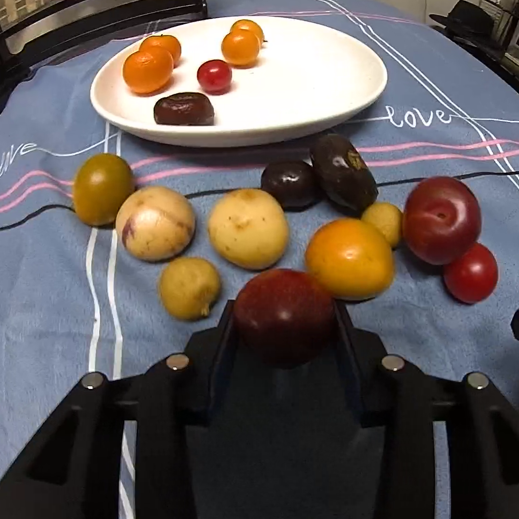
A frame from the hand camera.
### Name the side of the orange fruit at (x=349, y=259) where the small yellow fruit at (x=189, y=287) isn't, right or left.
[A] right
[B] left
[A] right

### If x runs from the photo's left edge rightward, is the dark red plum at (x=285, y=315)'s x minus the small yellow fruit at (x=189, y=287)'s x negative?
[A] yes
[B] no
[B] no

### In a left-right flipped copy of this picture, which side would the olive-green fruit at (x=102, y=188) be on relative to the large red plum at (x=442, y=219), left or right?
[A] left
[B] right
[B] right

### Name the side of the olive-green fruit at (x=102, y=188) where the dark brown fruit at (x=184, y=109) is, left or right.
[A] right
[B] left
[A] right

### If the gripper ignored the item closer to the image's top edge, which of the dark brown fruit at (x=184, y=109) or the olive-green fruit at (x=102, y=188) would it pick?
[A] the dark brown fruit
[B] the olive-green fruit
[B] the olive-green fruit

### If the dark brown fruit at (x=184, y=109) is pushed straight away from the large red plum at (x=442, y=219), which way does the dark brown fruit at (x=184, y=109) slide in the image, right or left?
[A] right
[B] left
[B] left

